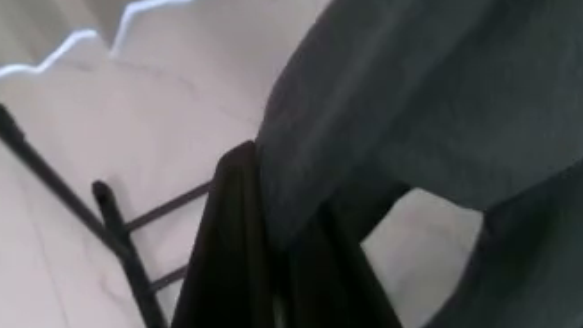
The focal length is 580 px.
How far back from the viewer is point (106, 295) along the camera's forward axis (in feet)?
3.508

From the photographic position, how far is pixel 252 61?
1328mm

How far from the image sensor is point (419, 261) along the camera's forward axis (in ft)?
3.512

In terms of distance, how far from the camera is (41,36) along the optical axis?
1337mm

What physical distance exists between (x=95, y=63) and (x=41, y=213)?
405mm

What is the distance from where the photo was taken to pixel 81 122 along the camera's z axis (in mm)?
1281

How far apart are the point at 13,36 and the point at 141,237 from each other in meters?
0.599

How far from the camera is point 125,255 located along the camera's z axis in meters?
1.037

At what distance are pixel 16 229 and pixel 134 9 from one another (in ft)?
2.037

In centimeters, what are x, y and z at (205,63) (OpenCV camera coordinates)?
(-20.2, -23.4, 133.8)

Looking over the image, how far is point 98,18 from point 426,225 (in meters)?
0.883

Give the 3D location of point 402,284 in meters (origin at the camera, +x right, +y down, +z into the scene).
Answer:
(0.191, 0.213, 1.050)

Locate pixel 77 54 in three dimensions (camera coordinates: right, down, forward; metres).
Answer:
(-0.531, -0.273, 1.382)

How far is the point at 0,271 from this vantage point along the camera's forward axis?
110.6 cm

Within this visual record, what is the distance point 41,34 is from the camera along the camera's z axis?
1.334 m

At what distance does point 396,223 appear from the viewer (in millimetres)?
1104
